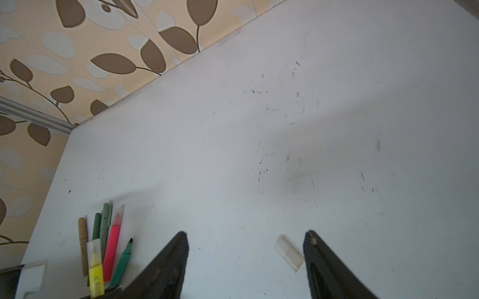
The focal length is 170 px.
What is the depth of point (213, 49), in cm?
46.2
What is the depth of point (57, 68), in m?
0.51
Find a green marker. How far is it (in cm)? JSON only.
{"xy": [115, 280], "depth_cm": 31.0}
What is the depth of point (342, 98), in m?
0.26
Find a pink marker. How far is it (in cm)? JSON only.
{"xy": [117, 215], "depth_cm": 37.4}
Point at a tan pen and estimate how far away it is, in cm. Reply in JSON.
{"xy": [82, 223], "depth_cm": 41.6}
